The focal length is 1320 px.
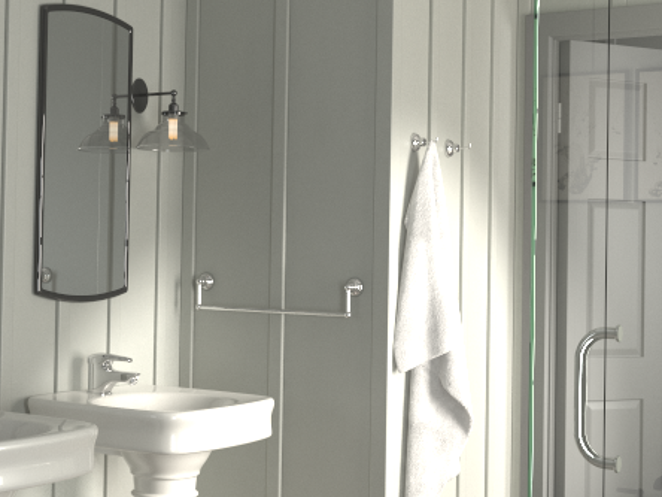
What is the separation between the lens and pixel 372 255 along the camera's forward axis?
4018 millimetres

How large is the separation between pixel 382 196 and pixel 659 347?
2297 mm

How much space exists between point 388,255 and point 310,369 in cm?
44

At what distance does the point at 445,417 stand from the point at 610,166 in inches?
96.1

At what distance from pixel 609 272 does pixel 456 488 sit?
9.17 feet

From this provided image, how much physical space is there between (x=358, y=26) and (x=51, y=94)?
971 mm

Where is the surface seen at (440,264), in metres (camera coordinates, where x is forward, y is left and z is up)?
(4.05, -0.33, -0.05)

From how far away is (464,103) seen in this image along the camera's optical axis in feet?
14.6

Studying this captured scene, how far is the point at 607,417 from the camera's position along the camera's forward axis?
1.76m

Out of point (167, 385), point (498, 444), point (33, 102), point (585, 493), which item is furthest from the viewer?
point (498, 444)

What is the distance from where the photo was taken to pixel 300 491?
413 centimetres

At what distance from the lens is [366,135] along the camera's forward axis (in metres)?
4.03

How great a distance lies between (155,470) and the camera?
3.64m

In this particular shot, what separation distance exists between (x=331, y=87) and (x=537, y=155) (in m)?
2.32

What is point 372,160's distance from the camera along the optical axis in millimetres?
4020

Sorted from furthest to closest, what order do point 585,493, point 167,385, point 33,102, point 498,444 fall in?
point 498,444
point 167,385
point 33,102
point 585,493

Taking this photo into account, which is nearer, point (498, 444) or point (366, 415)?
point (366, 415)

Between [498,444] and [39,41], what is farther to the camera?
[498,444]

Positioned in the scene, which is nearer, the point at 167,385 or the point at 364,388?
the point at 364,388

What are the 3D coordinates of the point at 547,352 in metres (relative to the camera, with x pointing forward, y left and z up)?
(1.80, -0.29, -0.14)

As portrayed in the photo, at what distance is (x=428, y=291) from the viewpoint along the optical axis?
4046 mm

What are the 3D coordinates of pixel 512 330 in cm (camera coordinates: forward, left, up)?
(487, -65, -29)

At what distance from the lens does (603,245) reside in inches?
69.7
